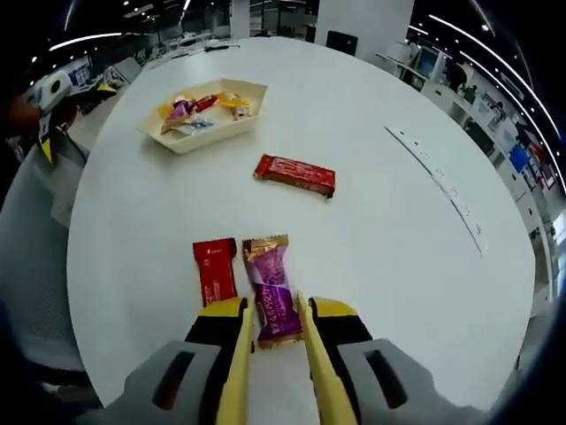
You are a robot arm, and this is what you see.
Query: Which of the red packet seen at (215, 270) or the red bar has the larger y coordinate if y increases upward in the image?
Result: the red bar
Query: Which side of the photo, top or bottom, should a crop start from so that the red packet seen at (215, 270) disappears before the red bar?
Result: bottom
